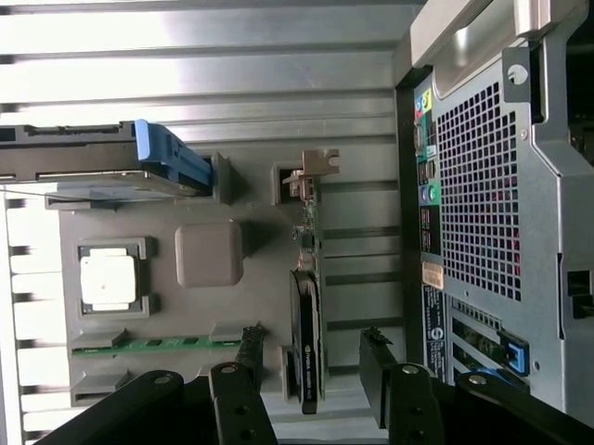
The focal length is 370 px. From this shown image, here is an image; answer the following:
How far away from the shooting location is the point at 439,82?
0.249m

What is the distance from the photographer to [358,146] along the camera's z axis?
12.28 inches

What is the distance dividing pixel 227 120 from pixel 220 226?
0.169m

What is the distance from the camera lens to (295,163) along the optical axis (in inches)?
10.63

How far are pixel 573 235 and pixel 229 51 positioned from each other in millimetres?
277

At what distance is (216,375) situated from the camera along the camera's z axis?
9.8 cm

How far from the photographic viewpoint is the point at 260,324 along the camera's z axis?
31.0 centimetres

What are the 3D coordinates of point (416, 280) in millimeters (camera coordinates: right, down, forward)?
(98, 44, 299)

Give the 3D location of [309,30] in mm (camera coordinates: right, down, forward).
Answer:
(11, -166, 307)

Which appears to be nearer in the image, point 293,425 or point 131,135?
point 131,135

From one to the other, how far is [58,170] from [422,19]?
0.228 meters

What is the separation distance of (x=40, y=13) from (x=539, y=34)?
36.4 cm

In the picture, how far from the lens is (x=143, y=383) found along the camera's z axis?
0.093m

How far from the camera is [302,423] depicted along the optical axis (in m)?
0.317

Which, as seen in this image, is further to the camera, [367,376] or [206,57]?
[206,57]

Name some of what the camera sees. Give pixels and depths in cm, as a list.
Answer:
- gpu [306,278]: 23.7 cm

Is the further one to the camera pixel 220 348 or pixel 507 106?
pixel 220 348

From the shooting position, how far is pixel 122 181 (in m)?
0.165
